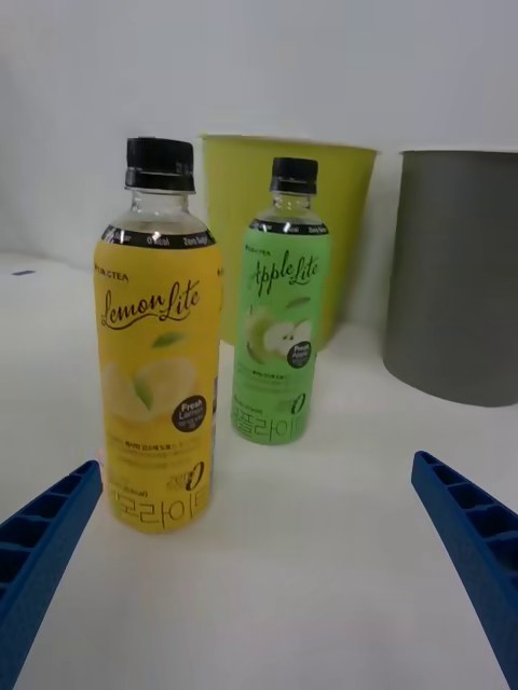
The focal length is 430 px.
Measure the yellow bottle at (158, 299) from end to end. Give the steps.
True size ≈ 20.4 cm
Opposite edges: (158, 139), (158, 532)
Size in pixels = 532 − 139 = 393 px
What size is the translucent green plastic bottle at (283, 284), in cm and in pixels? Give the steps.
True size ≈ 20.5 cm
Opposite edges: (269, 443), (295, 158)
Size in pixels = √((295 − 269)² + (443 − 158)²) = 286 px
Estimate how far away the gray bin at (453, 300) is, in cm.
40.2
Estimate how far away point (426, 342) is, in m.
0.424
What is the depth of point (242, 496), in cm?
28.0
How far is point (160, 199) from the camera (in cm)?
18.9
